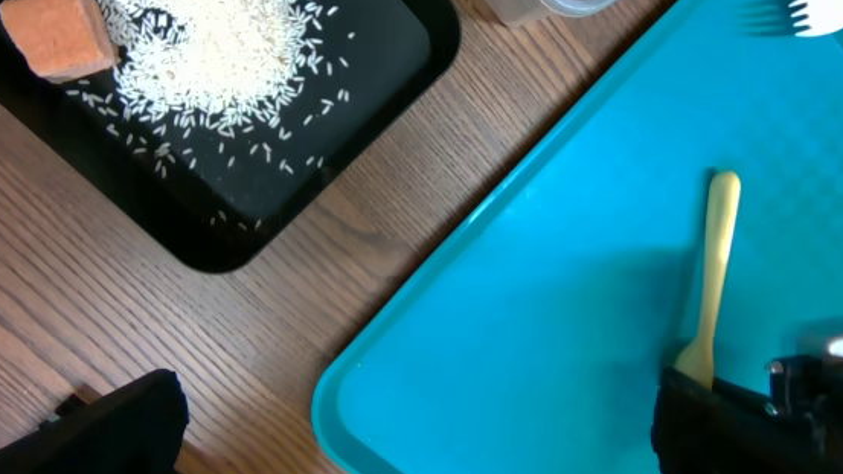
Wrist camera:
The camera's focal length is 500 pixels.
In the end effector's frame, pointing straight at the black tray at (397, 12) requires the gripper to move up.
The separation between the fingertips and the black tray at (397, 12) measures 230 mm.
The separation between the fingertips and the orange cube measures 258 mm.
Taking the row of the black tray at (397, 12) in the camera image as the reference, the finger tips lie below it.
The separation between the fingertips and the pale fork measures 330 mm.
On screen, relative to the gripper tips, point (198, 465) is lower.
